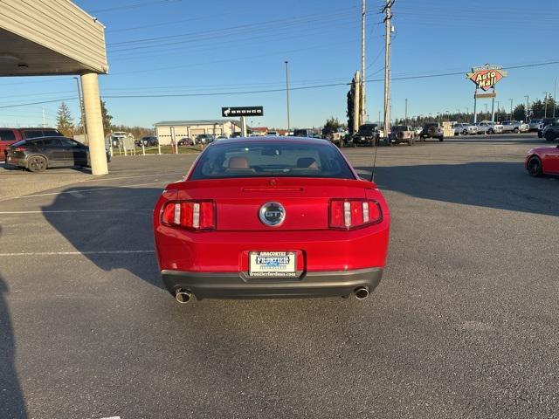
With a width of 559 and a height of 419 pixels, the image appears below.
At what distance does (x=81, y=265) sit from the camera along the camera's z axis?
5000 millimetres

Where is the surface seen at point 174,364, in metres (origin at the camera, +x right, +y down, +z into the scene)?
(-0.73, 1.07, 2.83)

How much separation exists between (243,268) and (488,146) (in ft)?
102

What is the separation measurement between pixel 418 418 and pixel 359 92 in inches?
1891

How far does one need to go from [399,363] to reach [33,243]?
5633 millimetres

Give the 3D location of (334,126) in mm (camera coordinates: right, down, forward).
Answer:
(9992, -15268, 74750)

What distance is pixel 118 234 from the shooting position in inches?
254

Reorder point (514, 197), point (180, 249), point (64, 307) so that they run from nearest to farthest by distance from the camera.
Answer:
point (180, 249) → point (64, 307) → point (514, 197)

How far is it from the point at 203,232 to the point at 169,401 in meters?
1.12

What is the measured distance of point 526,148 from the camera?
25.1 meters

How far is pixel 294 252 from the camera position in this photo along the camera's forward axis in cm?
292

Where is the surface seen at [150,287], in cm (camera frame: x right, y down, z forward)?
(-133, 81, 422)

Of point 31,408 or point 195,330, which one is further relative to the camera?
point 195,330

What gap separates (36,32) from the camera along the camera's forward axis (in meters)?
10.8

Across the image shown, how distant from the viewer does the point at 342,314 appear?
356 cm

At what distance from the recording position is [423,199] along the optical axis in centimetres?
912

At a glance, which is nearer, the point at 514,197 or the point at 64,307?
the point at 64,307

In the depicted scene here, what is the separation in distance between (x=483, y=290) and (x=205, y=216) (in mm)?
2851

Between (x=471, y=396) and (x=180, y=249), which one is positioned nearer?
(x=471, y=396)

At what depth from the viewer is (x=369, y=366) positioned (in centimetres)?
278

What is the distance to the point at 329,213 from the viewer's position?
3.01 m

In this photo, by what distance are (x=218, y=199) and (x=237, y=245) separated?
37 cm

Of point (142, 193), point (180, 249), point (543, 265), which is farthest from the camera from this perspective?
point (142, 193)
